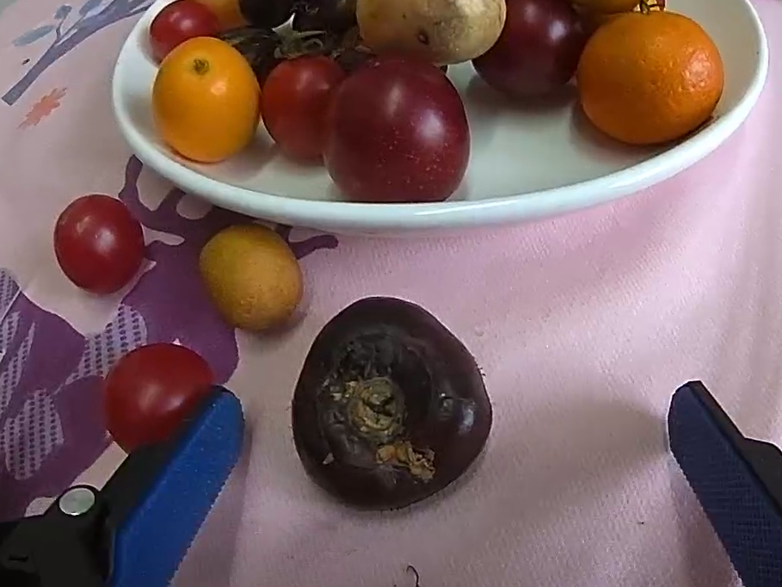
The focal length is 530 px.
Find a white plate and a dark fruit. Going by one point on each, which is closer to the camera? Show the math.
White plate: at (538, 163), depth ≈ 16.0 cm
Dark fruit: at (391, 400), depth ≈ 10.4 cm
Compare the depths: 10.4 < 16.0
Closer to the camera: dark fruit
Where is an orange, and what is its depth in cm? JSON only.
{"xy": [649, 74], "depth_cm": 13.5}
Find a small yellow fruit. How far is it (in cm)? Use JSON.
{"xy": [251, 272], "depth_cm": 12.1}
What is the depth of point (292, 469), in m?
0.112
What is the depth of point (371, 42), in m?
0.140
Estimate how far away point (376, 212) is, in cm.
11.1
